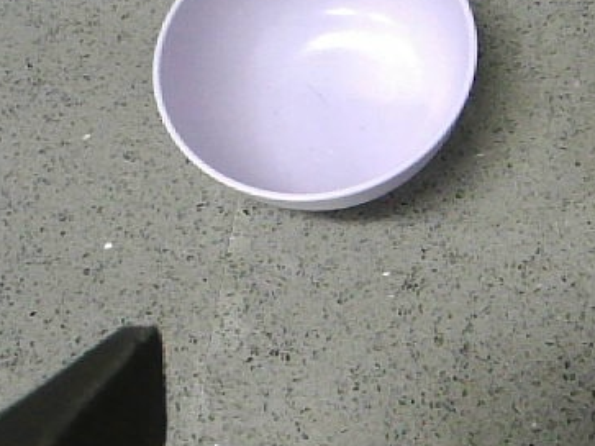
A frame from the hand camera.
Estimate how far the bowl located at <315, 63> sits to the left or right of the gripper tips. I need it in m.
It's 0.04 metres to the left.

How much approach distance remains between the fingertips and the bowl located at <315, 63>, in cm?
27 centimetres more.

